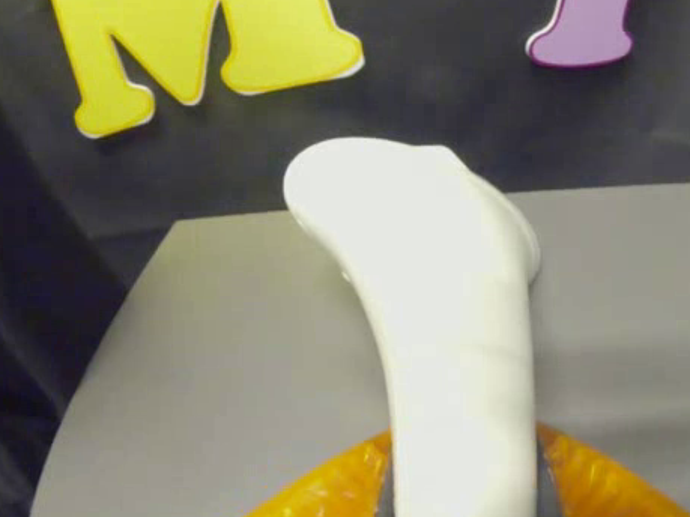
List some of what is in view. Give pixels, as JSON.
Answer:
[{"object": "white garment steamer", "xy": [438, 356]}]

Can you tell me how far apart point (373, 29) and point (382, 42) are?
2.2 centimetres

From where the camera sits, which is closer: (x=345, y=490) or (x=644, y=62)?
(x=345, y=490)

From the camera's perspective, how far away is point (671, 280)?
17.2 centimetres

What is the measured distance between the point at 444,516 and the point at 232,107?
53.4cm

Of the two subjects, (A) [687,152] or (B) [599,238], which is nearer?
(B) [599,238]

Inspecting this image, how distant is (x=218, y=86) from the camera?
1.669ft

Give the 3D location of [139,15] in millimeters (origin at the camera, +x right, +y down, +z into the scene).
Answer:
(-249, -291, 432)

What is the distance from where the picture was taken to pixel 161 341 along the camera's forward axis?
0.214 m

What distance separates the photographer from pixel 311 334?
201 mm

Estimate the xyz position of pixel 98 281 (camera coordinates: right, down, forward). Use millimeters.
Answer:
(-137, 15, 239)

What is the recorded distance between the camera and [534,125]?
58.6cm

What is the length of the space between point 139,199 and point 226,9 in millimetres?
304

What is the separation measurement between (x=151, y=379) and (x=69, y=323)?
0.201 feet

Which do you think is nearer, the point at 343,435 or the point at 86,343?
the point at 343,435

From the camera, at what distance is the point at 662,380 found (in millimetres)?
136

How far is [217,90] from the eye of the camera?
1.680 feet

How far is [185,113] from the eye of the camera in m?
0.530
